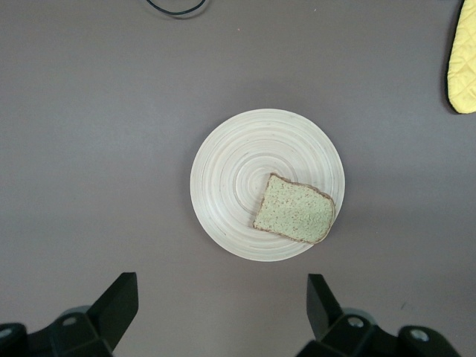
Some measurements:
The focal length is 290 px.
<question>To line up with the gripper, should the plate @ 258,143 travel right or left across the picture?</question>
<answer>Left.</answer>
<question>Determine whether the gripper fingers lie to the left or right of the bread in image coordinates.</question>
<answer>Left.</answer>
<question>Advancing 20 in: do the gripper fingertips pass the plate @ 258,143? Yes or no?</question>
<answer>Yes.</answer>
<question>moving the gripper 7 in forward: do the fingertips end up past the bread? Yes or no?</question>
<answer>No.</answer>
